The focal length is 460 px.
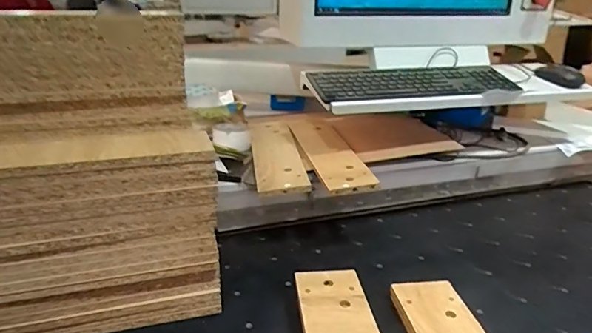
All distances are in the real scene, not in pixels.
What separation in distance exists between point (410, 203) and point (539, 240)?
0.793 ft

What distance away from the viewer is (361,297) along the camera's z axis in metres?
0.615

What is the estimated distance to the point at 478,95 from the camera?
866 millimetres

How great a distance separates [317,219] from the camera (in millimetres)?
875

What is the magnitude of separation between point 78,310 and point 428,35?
0.855 m

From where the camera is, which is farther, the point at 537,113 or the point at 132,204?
the point at 537,113

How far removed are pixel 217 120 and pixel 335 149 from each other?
0.251 metres

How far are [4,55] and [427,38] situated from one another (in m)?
0.811

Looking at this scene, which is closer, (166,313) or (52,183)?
(52,183)

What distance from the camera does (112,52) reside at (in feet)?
1.864

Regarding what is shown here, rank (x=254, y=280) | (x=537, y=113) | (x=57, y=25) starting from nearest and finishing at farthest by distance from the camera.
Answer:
(x=57, y=25)
(x=254, y=280)
(x=537, y=113)

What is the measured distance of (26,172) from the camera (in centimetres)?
50.1

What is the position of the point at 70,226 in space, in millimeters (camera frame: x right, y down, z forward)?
(-266, 70, 540)

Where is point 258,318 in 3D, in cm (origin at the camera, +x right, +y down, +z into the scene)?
(-5.2, 21.3, 64.0)

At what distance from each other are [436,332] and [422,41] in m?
0.660

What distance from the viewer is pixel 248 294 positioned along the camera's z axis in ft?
2.275

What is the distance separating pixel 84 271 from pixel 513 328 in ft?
1.894

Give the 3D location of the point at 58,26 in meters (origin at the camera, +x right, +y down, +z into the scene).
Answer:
(-0.265, -0.157, 0.511)

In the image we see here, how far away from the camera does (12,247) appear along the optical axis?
0.527m

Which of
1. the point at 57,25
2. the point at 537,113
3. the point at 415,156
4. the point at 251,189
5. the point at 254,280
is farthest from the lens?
the point at 537,113

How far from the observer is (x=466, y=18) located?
998mm

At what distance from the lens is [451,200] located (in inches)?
38.82

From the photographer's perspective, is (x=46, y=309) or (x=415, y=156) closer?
(x=46, y=309)
